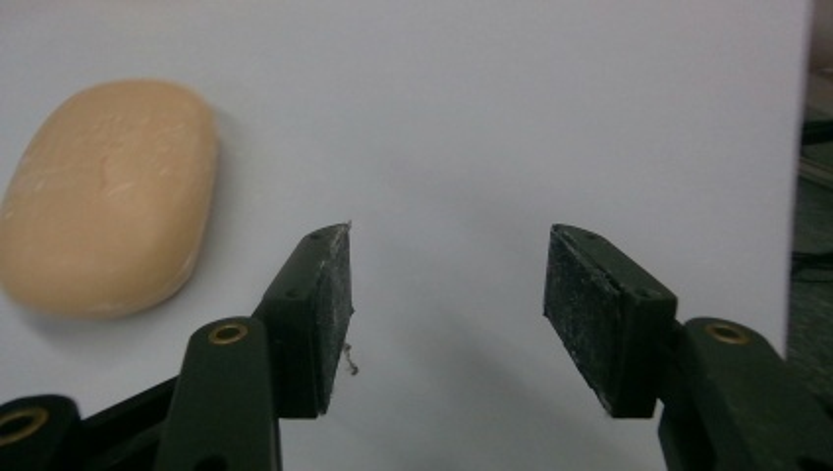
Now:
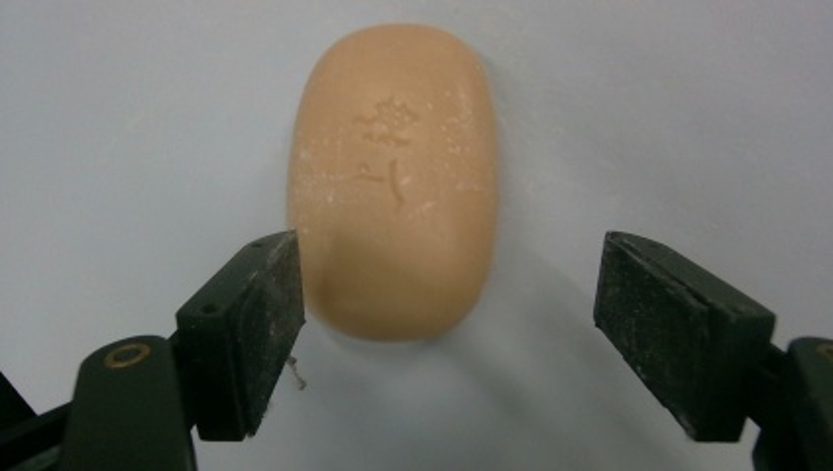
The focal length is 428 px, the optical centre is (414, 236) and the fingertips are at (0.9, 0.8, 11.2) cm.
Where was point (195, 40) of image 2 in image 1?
out of view
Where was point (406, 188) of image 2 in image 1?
[112, 173]
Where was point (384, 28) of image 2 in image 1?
[125, 80]
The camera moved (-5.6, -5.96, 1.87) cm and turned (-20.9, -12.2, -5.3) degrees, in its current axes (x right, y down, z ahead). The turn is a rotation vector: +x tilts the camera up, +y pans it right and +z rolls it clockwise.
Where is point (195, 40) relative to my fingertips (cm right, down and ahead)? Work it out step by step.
In image 1: out of view, so can't triangulate
Depth by eye ≈ 15.5 cm
Right of the camera = (x - centre x) * depth / focal length = (195 - 414) * 15.5 / 428 = -7.9 cm
Down from the camera = (y - centre y) * depth / focal length = (40 - 236) * 15.5 / 428 = -7.1 cm
From the fingertips = (right, down, depth) - fingertips = (-7.9, -7.1, 15.5) - (0.9, 0.8, 11.2) = (-8.8, -7.9, 4.3) cm
Would the fingertips close on that exact spot? no
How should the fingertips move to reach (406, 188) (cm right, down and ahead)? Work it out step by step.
In image 1: (112, 173)
Lens distortion: small
Without the rotation = (112, 173) rotated by (20.9, 12.2, 5.3) degrees = (217, -10)
Parallax in y = -10 - 188 = -198 px
Pixels from centre = -10 - 236 = -246 px
Depth = (focal length * move down - pixels from centre * move ahead) / parallax = (428 * (-5.96) - (-246) * 1.87) / (-198) = (-2550.88 - (-460.02)) / (-198) = -2090.86 / (-198) = 10.6 cm
Right of the camera = (x - centre x) * depth / focal length = (406 - 414) * 10.6 / 428 = -0.2 cm
Down from the camera = (y - centre y) * depth / focal length = (188 - 236) * 10.6 / 428 = -1.2 cm
From the fingertips = (right, down, depth) - fingertips = (-0.2, -1.2, 10.6) - (0.9, 0.8, 11.2) = (-1.1, -2.0, -0.6) cm
Would the fingertips close on that exact spot? no
